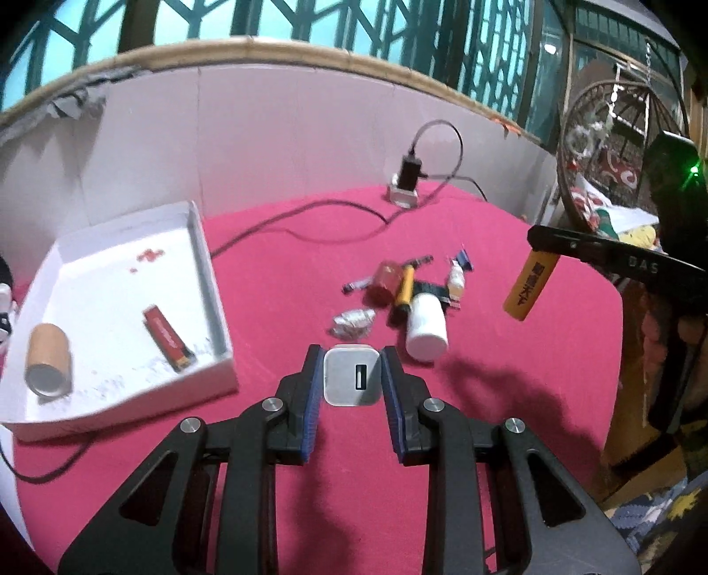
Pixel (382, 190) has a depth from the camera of 579 mm.
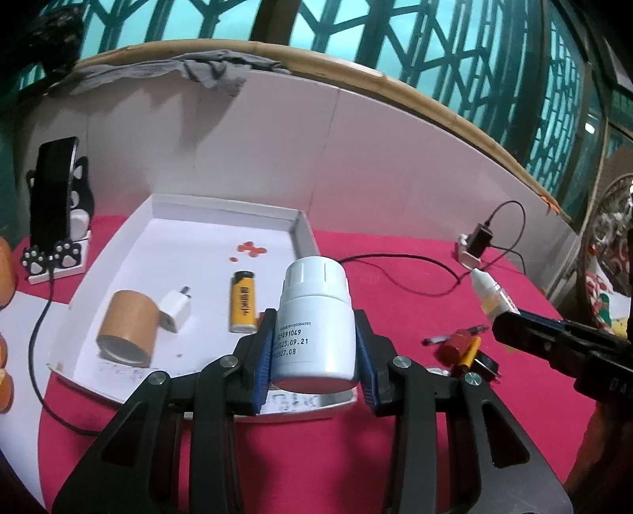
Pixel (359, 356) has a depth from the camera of 90 mm.
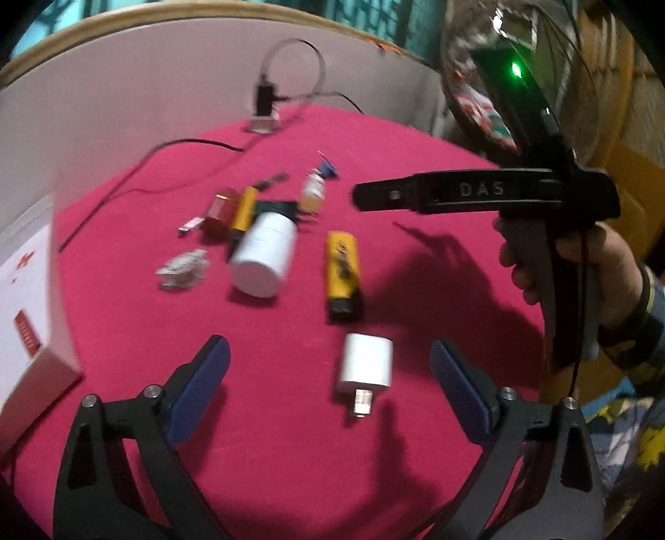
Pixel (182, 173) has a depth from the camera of 296 mm.
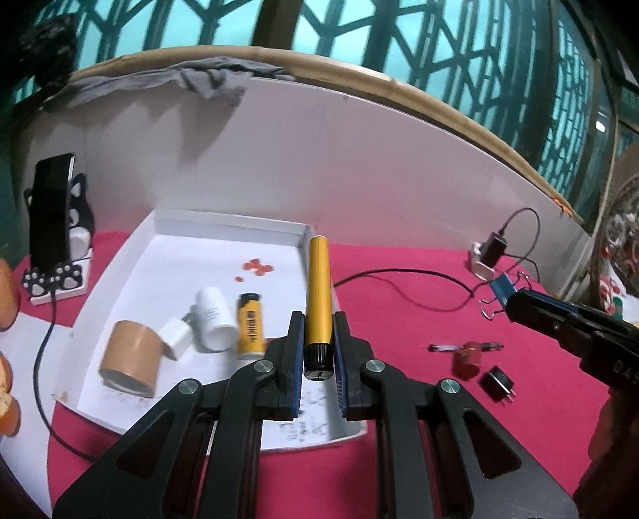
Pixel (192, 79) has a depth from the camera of 220 mm.
